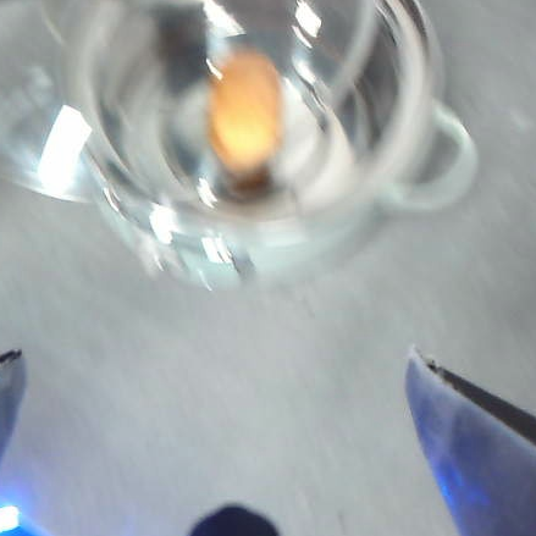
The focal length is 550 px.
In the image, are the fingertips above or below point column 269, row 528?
above
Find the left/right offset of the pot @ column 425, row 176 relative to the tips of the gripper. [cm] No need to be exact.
17 to the right
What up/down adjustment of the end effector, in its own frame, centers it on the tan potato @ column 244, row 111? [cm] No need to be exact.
3 up
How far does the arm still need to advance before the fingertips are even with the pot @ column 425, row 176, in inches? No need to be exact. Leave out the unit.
14
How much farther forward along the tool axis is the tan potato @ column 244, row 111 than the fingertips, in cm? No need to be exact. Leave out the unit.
28
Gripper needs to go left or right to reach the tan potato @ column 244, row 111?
right
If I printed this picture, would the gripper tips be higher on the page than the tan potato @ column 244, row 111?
no
